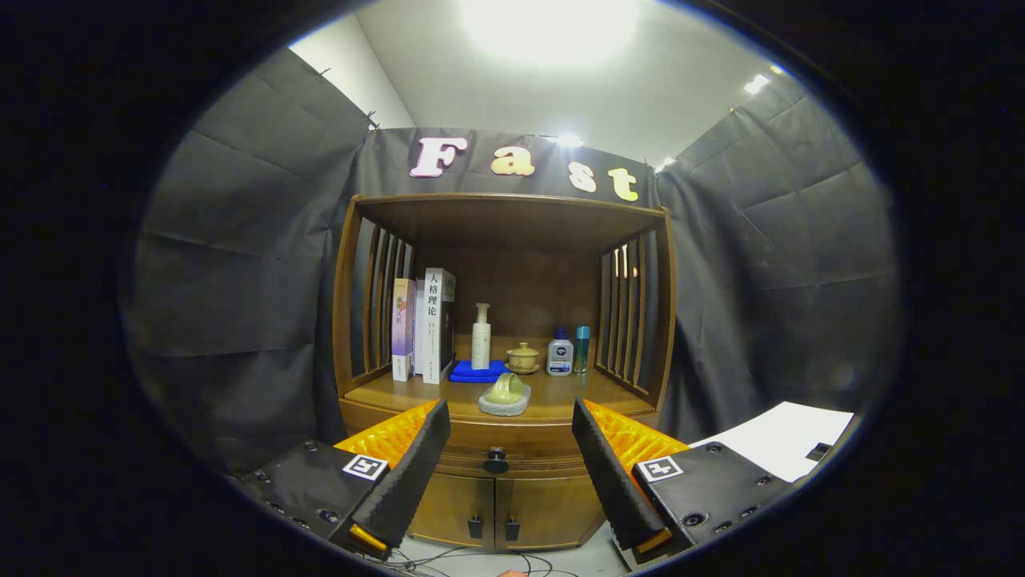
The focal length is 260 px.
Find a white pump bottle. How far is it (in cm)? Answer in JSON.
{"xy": [482, 329], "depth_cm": 60.8}
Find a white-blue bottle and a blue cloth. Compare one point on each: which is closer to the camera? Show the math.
White-blue bottle: pixel (560, 347), depth: about 61.9 cm
Blue cloth: pixel (464, 375), depth: about 53.8 cm
Depths: 53.8 < 61.9
Closer: blue cloth
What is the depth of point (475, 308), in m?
0.712
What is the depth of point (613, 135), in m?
1.768
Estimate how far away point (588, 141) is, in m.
1.867
